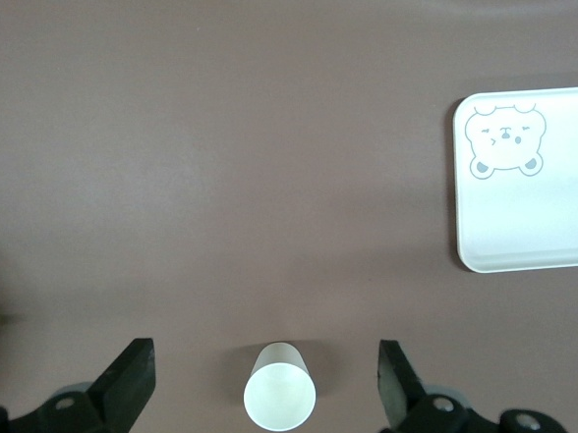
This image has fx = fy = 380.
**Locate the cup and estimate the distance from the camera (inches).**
x=281, y=389, 16.3 in

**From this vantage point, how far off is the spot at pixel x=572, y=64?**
Estimated at 18.4 in.

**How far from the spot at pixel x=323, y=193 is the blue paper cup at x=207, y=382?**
I don't see the blue paper cup anywhere in the frame.

